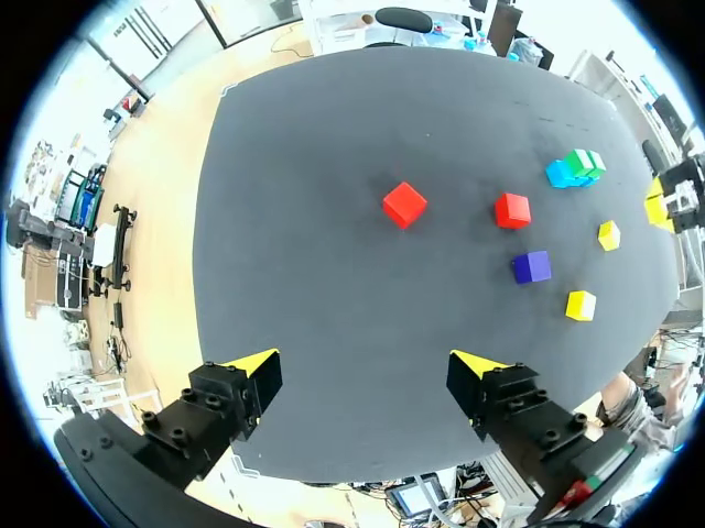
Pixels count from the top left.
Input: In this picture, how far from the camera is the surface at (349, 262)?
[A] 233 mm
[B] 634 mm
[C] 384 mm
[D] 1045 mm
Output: A
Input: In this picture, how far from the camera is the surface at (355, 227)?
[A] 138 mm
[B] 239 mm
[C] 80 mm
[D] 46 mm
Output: B
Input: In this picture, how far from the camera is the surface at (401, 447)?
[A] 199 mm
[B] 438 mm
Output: A
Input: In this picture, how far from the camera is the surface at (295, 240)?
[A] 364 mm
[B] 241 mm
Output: B
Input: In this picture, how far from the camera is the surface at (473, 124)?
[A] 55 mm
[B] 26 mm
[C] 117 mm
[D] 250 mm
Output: D
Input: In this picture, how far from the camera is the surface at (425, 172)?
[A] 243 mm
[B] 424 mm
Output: A
